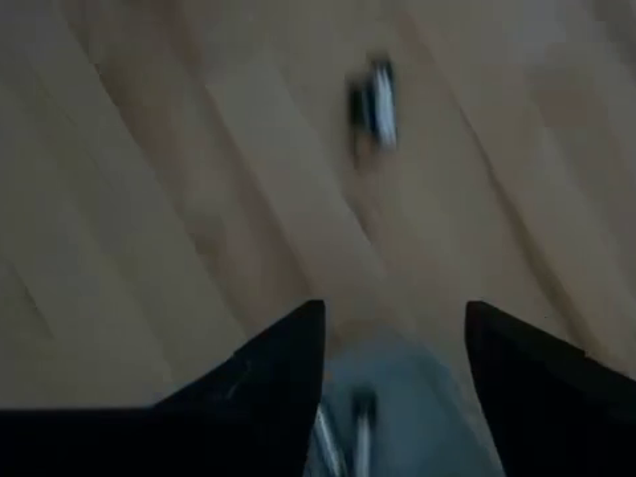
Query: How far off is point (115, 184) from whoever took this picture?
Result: 255 millimeters
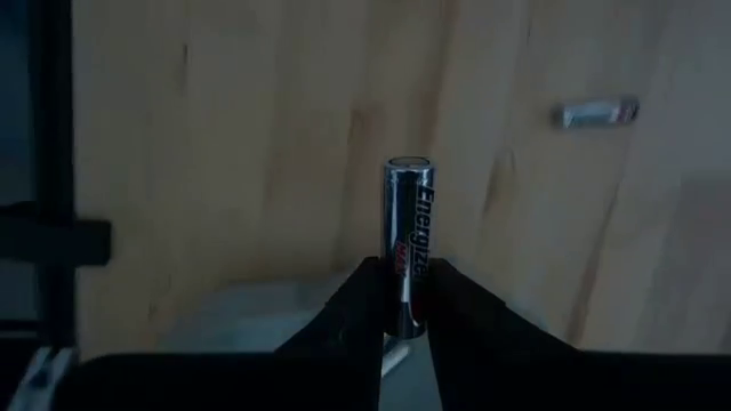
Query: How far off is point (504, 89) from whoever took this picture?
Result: 217 millimeters
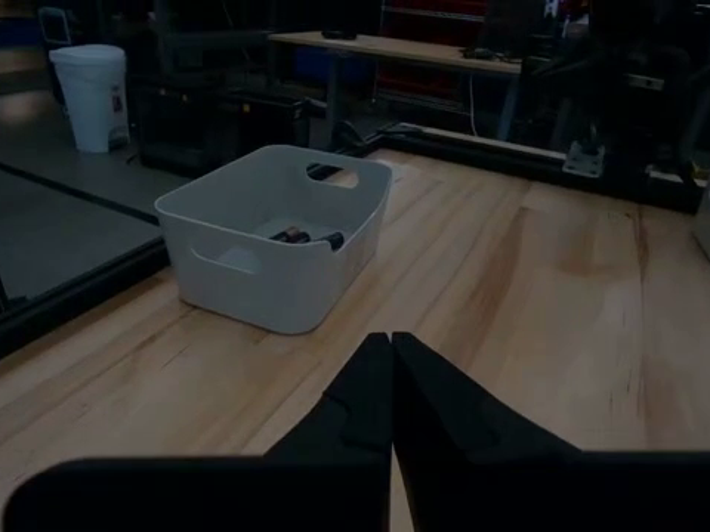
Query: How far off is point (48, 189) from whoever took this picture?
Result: 2573 millimeters
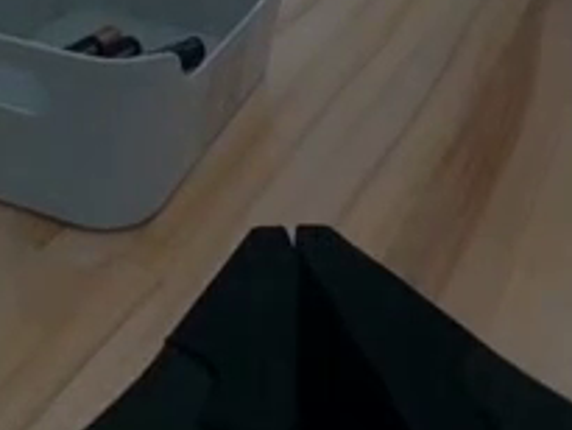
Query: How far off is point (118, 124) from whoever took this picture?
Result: 326 millimeters
